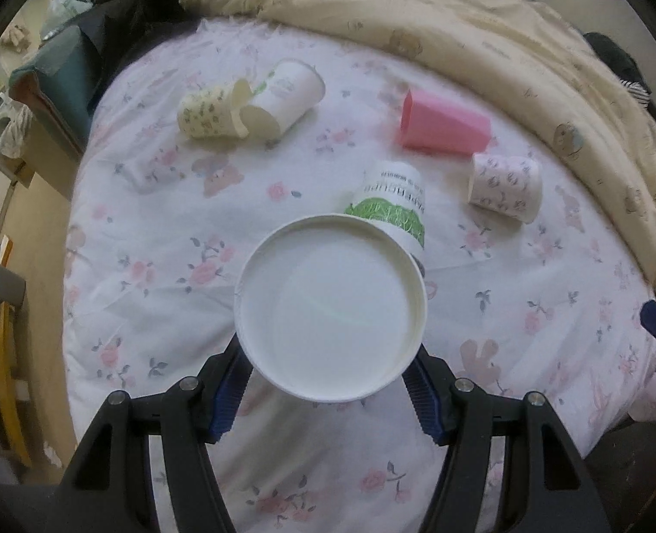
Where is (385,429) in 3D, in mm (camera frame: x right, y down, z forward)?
(43, 122, 170)

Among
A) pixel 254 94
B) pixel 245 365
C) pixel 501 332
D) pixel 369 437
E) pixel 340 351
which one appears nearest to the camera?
pixel 340 351

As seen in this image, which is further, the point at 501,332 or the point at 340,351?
the point at 501,332

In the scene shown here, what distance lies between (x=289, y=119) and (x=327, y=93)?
0.348ft

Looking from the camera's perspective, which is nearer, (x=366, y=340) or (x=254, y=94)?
(x=366, y=340)

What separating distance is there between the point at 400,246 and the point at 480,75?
1.245 feet

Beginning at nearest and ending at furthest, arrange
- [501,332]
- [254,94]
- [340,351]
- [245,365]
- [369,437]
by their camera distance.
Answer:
[340,351], [245,365], [369,437], [501,332], [254,94]

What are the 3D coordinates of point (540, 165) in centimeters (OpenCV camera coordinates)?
(28.3, -13.3, 25.1)

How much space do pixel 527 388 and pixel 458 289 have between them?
120 mm

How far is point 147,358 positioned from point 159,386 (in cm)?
2.6

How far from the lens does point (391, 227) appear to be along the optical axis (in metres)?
0.157

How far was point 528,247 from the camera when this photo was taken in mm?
224

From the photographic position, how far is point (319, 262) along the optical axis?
0.262ft

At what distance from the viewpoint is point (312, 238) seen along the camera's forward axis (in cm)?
8.2

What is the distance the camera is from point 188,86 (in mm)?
289

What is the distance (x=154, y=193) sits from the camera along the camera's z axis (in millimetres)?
233

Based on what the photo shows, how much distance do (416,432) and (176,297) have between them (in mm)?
222

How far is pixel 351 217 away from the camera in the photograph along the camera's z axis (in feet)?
0.271

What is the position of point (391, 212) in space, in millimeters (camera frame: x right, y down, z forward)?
(41, -34, 163)

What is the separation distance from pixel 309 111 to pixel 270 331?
293 millimetres

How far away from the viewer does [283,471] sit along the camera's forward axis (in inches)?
6.01

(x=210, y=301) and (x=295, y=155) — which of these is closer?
(x=210, y=301)

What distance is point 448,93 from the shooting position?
0.292 m
